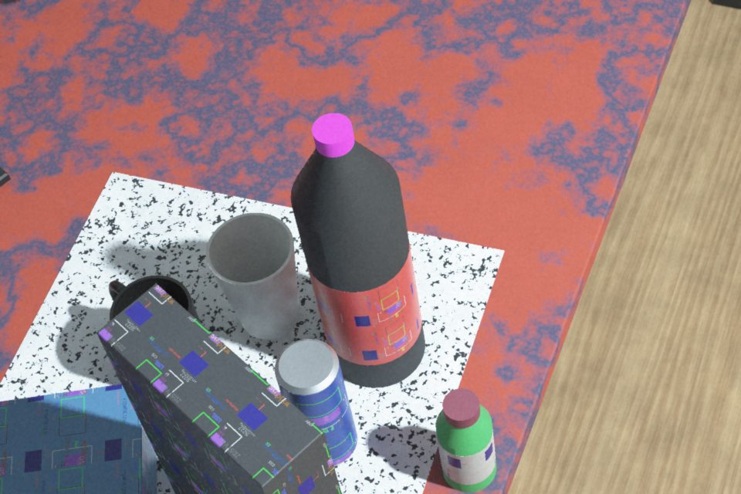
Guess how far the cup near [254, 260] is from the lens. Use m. 1.39 meters.
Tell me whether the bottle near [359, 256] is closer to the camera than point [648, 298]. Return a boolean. true
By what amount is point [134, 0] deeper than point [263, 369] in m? That's about 0.31 meters.
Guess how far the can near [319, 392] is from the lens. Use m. 1.21 meters.
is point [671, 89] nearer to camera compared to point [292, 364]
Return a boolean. false
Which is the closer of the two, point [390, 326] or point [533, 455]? Point [390, 326], it seems.
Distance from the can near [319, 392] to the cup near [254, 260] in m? Somewhere around 0.22 meters.
